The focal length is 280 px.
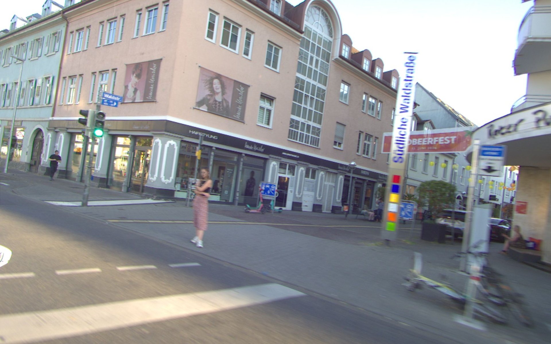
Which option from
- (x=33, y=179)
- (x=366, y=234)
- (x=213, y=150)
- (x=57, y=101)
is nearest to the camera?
(x=366, y=234)

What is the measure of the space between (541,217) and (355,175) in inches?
501

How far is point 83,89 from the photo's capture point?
1804 centimetres

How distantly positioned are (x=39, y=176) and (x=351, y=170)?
20.8 m

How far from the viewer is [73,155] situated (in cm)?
1917

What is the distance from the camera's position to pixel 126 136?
1564 cm

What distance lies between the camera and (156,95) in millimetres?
14182

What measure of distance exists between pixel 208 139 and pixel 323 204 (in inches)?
406

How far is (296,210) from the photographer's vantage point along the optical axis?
747 inches

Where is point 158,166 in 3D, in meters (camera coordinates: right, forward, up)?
(-5.69, 13.60, 0.61)

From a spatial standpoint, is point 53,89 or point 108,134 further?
point 53,89

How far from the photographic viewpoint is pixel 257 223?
34.8 ft

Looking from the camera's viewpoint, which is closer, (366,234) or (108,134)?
(366,234)

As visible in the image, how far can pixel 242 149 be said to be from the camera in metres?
16.3

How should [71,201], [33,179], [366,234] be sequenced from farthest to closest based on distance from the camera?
1. [33,179]
2. [366,234]
3. [71,201]

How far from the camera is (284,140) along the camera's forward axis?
59.7ft

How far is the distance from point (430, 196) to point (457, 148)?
6.51m

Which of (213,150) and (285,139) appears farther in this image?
(285,139)

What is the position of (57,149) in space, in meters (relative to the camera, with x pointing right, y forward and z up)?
(-15.07, 19.44, 2.01)

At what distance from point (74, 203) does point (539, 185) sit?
58.2ft

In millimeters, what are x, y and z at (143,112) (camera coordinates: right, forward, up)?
(-6909, 14637, 3325)

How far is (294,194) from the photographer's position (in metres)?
19.1

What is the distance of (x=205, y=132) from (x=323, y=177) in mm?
9473
